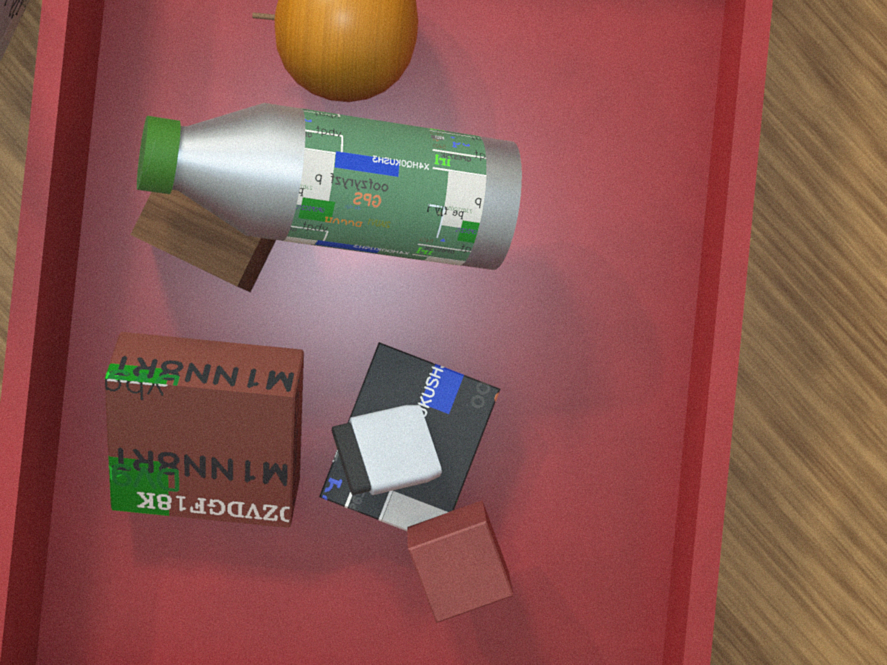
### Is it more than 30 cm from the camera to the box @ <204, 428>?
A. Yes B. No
A. Yes

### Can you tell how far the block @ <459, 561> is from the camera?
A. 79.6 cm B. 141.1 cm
A. 79.6 cm

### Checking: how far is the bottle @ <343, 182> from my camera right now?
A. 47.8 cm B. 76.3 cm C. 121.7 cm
B. 76.3 cm

